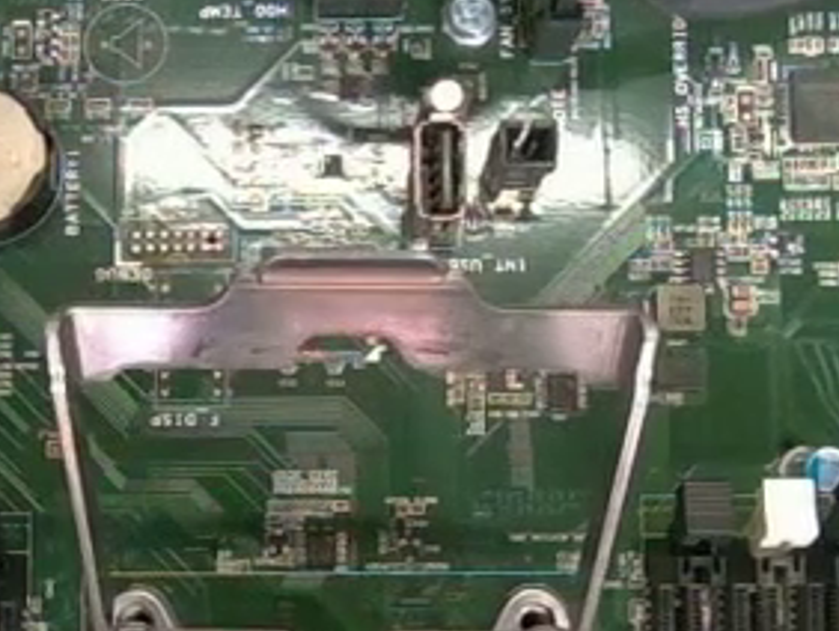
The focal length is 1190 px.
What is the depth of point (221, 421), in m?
0.169
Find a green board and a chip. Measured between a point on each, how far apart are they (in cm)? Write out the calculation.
Green board: pixel (748, 189), depth ≈ 16.9 cm
Chip: pixel (828, 99), depth ≈ 17.0 cm
Offset across the image ≈ 1.8 cm
Depth offset = 17.0 - 16.9 = 0.1 cm
Total distance = √(offset across the image² + depth offset²) = √(1.8² + 0.1²) = 1.8 cm
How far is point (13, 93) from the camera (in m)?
0.168
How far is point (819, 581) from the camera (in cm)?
16.0
